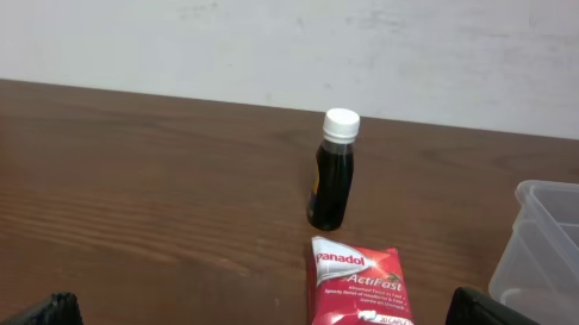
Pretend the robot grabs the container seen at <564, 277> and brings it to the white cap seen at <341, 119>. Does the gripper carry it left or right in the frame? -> left
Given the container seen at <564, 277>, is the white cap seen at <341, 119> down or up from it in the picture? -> up
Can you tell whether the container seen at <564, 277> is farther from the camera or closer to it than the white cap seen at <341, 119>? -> closer
